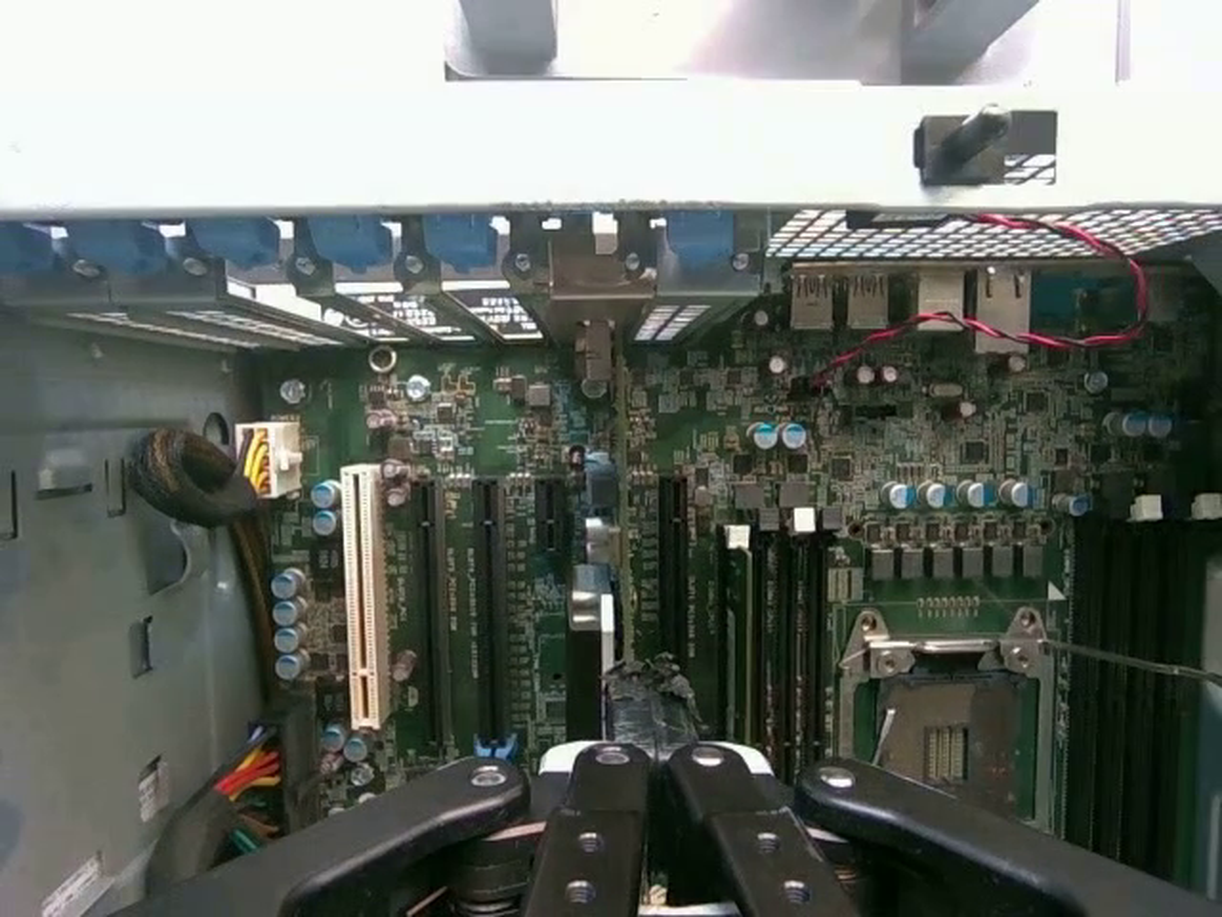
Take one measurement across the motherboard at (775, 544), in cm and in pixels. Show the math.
Physical size: about 27.3 cm
Edges: (274, 530), (1072, 553)
Apparent size = sqrt((1072 - 274)^2 + (553 - 530)^2) = 798 px
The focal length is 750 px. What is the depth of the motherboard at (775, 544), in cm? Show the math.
Distance from the camera = focal length * physical size / apparent size = 750 * 27.3 / 798 = 25.7 cm
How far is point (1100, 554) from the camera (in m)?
0.258
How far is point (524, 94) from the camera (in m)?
0.099
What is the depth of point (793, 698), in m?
0.258
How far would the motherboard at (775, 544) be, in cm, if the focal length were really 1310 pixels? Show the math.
Distance from the camera = focal length * physical size / apparent size = 1310 * 27.3 / 798 = 44.8 cm
